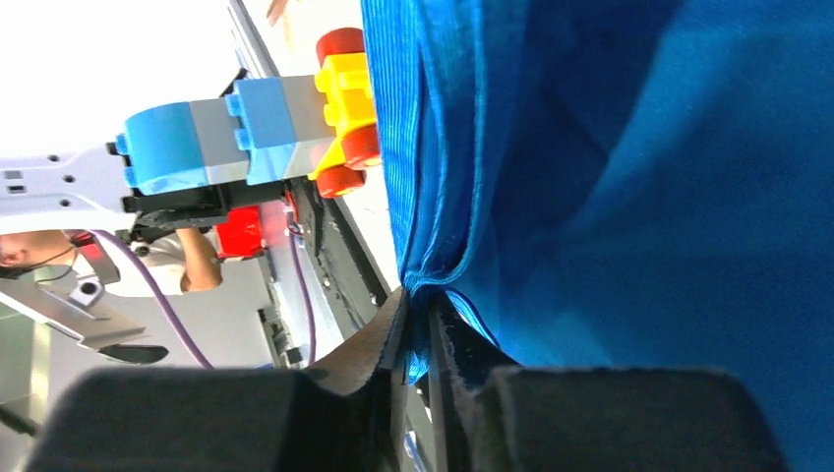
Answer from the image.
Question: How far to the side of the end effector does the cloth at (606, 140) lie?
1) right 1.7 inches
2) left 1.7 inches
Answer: 1)

